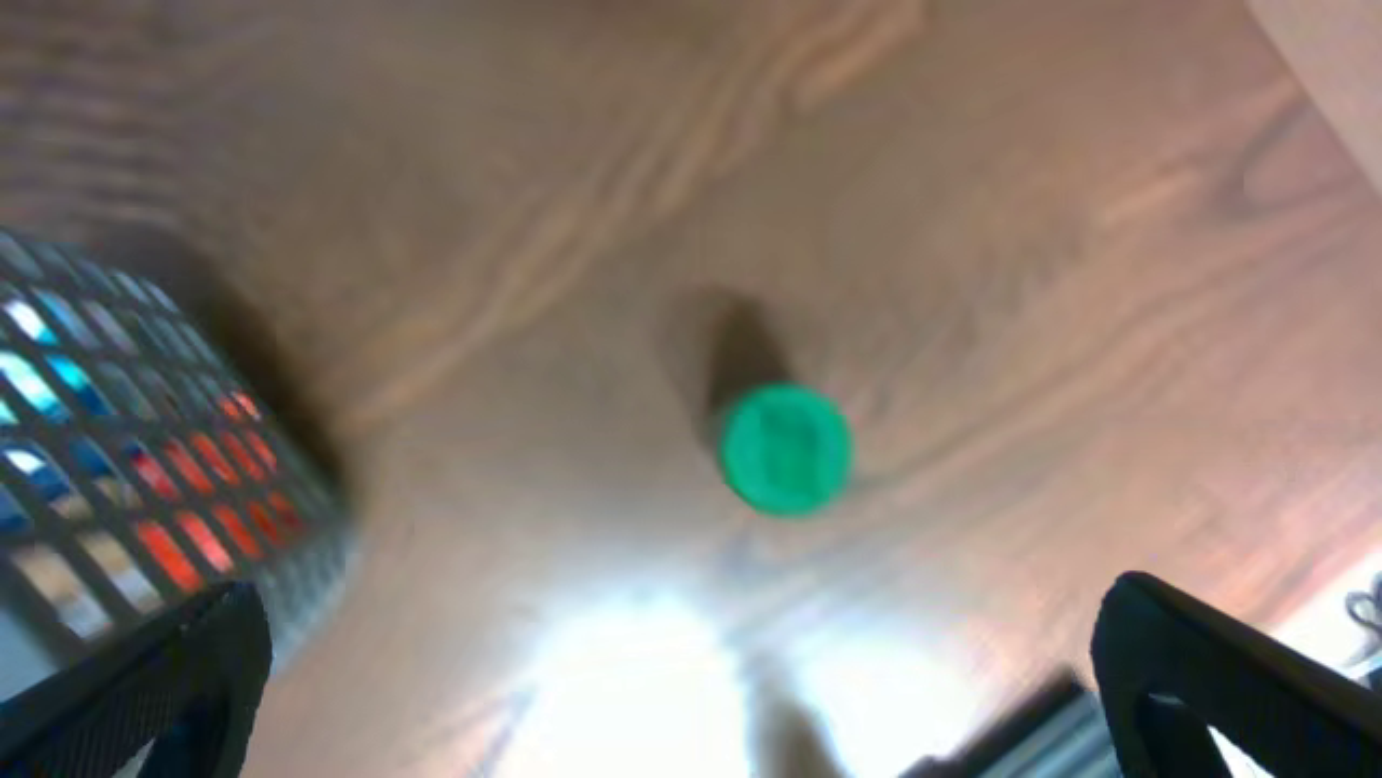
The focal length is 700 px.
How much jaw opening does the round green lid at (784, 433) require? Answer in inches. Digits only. 2.6
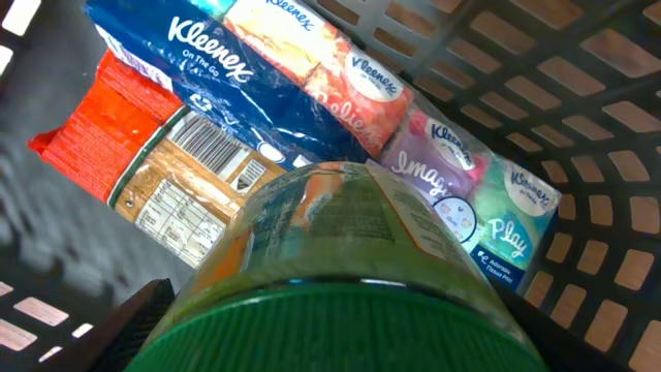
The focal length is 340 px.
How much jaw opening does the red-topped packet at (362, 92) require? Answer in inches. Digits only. 2.2
